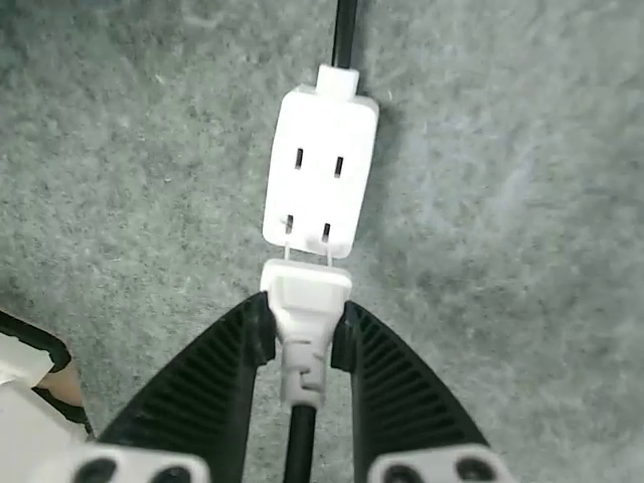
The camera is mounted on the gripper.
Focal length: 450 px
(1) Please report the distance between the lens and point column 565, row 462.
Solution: Around 215 millimeters.
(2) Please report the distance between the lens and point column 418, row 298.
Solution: Around 179 millimeters.
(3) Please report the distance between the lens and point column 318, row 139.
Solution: Around 132 millimeters.
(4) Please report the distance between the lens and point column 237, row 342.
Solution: Around 108 millimeters.
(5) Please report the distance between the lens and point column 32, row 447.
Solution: Around 196 millimeters.
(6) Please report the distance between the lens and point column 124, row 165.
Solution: Around 168 millimeters.
